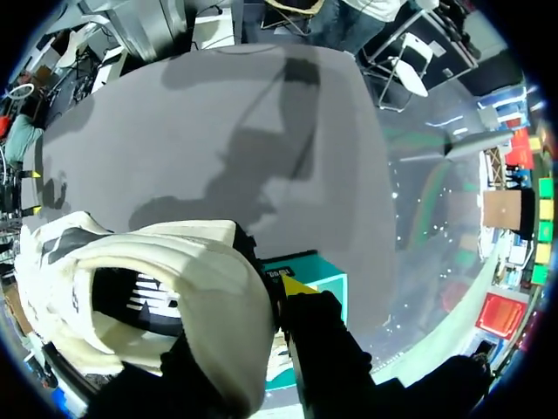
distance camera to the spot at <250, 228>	404 mm
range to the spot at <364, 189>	450 mm
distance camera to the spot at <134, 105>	343 mm
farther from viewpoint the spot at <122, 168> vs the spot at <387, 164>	the spot at <387, 164>
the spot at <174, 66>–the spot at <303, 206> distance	540 mm
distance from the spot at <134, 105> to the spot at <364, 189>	681 mm
